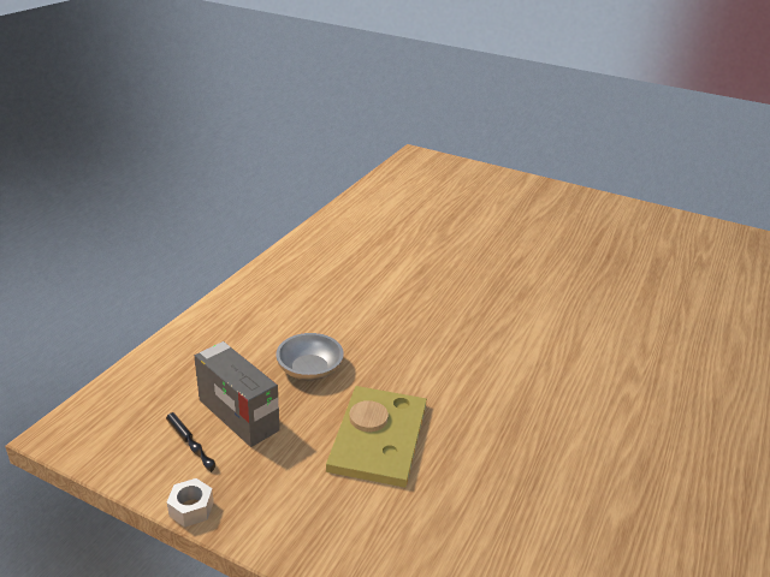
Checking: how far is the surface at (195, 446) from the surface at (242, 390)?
8.2 centimeters
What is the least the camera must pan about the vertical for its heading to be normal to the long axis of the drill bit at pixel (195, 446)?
50°
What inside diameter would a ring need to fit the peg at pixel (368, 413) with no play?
4.4 centimeters
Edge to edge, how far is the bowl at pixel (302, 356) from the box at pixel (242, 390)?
5.5 centimeters
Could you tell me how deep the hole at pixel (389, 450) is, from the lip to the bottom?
0.4 centimeters
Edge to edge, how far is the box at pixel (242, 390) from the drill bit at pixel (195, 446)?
3.6 centimeters
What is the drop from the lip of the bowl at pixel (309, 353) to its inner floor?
2.1 centimeters
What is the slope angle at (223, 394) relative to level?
90°
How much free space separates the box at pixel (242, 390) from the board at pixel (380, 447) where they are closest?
6.6 centimeters
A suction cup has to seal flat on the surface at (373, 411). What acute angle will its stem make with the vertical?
0°
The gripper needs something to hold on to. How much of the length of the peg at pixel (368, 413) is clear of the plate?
0.7 centimeters
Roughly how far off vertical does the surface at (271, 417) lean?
0°
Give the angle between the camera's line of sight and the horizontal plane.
33°
